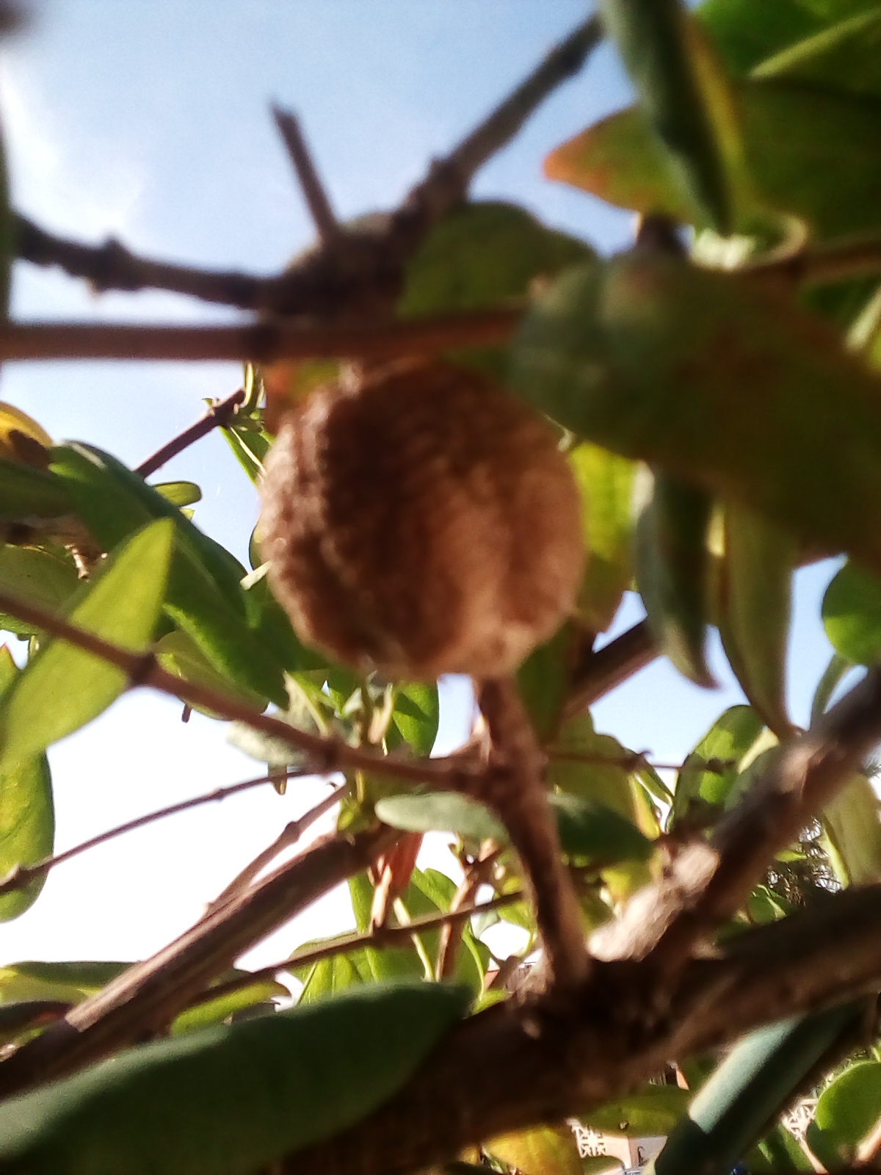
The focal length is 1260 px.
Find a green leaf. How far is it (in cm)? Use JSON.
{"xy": [484, 825], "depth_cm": 12.3}
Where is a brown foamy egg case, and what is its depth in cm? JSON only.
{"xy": [421, 522], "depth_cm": 10.0}
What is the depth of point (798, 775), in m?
0.122
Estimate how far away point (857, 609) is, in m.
0.160
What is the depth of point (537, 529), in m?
0.102
